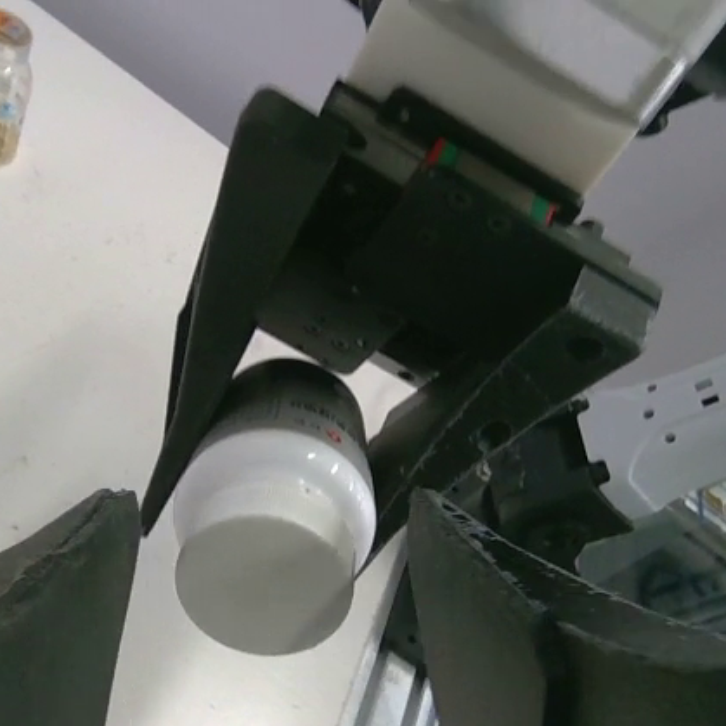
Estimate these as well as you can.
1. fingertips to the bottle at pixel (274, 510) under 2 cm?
Yep.
